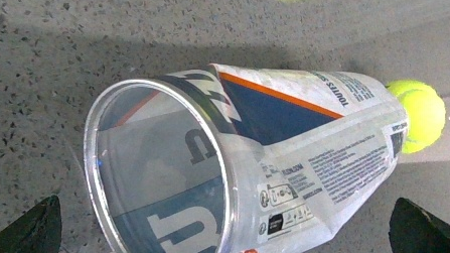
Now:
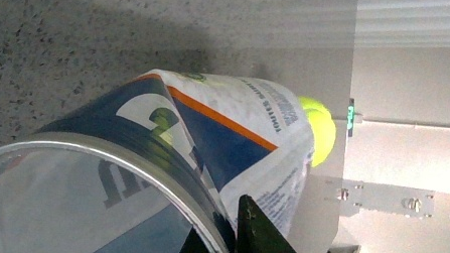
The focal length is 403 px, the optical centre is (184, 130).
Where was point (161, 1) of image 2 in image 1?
[239, 38]
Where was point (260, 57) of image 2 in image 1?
[347, 55]
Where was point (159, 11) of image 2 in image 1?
[239, 46]
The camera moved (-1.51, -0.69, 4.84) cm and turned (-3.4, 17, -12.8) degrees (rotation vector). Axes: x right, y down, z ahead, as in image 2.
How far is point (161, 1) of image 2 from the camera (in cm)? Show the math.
Same point in image 1: (239, 38)
Lens distortion: small
Corrected for the turn = (239, 38) rotated by (3.4, -17, 12.8) degrees = (142, 14)
Parallax in x = 142 − 161 = -19 px
Pixels from centre = 142 − 184 = -42 px
Depth = (focal length × move right − pixels from centre × move ahead) ÷ parallax = (403 × (-1.51) − (-42) × 4.84) ÷ (-19) = (-608.53 − (-203.28)) ÷ (-19) = -405.25 ÷ (-19) = 21.3 cm
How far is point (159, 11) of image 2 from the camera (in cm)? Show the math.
Same point in image 1: (239, 46)
Lens distortion: small
Corrected for the turn = (239, 46) rotated by (3.4, -17, 12.8) degrees = (140, 22)
Parallax in x = 140 − 159 = -19 px
Pixels from centre = 140 − 184 = -44 px
Depth = (focal length × move right − pixels from centre × move ahead) ÷ parallax = (403 × (-1.51) − (-44) × 4.84) ÷ (-19) = (-608.53 − (-212.96)) ÷ (-19) = -395.57 ÷ (-19) = 20.8 cm
